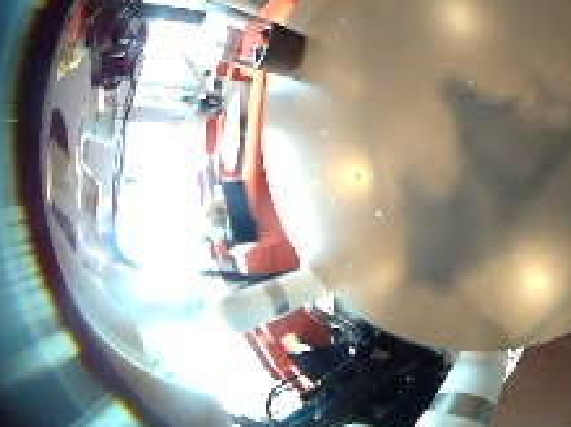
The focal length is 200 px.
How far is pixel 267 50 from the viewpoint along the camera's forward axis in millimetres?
353

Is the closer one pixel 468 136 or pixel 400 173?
pixel 468 136

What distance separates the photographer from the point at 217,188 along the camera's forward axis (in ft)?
4.62

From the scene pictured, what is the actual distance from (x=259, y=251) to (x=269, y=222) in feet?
1.37

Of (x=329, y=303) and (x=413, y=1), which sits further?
(x=329, y=303)

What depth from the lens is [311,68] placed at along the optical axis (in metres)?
0.34

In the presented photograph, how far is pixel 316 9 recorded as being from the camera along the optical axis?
30.9 cm

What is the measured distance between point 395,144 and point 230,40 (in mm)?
399

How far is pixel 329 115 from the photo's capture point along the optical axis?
31.1cm

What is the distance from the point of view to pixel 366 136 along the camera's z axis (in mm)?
246

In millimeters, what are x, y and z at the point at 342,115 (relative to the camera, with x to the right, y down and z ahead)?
(82, -154, 282)

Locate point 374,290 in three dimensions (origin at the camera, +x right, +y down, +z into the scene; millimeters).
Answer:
(128, 133, 305)

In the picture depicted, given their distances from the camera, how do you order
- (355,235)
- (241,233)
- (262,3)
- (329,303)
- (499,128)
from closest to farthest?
(499,128) → (355,235) → (329,303) → (241,233) → (262,3)

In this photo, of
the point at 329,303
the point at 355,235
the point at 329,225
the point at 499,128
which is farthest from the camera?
the point at 329,303

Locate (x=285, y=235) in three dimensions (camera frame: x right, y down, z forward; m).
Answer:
(-0.002, 0.145, 1.419)

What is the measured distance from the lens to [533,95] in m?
0.05

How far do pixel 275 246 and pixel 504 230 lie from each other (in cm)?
157.4

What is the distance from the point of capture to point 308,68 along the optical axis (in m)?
0.35

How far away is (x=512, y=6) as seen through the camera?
0.064ft

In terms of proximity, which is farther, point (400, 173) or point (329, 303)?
point (329, 303)

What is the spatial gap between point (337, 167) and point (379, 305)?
9.53 inches

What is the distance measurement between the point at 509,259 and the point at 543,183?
88mm

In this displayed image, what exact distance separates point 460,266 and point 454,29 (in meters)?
0.29
